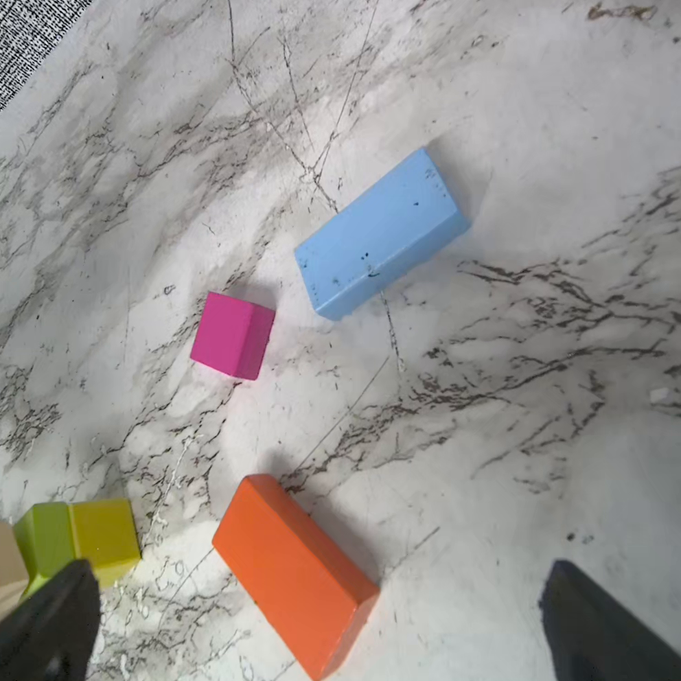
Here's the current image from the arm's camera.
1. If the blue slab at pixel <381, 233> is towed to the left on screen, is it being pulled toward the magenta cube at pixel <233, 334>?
yes
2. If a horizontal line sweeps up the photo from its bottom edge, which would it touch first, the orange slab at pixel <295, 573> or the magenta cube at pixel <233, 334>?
the orange slab
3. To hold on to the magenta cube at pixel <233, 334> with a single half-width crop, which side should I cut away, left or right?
right
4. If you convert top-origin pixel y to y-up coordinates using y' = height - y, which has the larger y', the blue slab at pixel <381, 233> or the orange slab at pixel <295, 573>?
the blue slab
